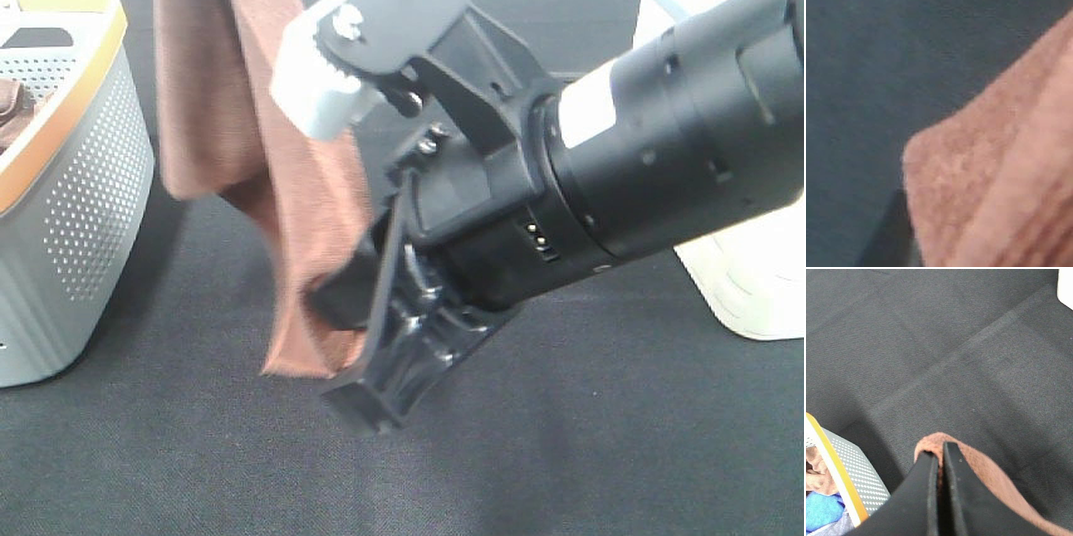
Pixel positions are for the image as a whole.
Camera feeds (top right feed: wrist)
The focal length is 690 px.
<question>Pixel x=869, y=170 — depth? Reply in plain English.</question>
<answer>The camera is separated from pixel x=869, y=170 by 0.325 m.</answer>
<question>Find the distance between pixel x=974, y=48 and pixel x=863, y=140. Reply in plain English.</question>
<answer>As the crow flies, pixel x=974, y=48 to pixel x=863, y=140 is 0.073 m.</answer>
<question>Measure how far pixel x=1028, y=18 and pixel x=869, y=170 are from each other. Reply in plain English.</question>
<answer>Measured point to point, pixel x=1028, y=18 and pixel x=869, y=170 are 0.110 m apart.</answer>
<question>What is the direct line distance between pixel x=850, y=41 and pixel x=874, y=176? Reply in plain English.</question>
<answer>Pixel x=850, y=41 and pixel x=874, y=176 sit about 0.071 m from each other.</answer>
<question>For this image, determine the depth of pixel x=863, y=140. Reply in plain English.</question>
<answer>The camera is separated from pixel x=863, y=140 by 0.329 m.</answer>
<question>depth from camera for pixel x=874, y=176
Reply in plain English.</question>
<answer>In camera coordinates, pixel x=874, y=176 has a depth of 0.324 m.</answer>
<question>Give me the depth of pixel x=974, y=48. Reply in plain English.</question>
<answer>The image puts pixel x=974, y=48 at a depth of 0.344 m.</answer>
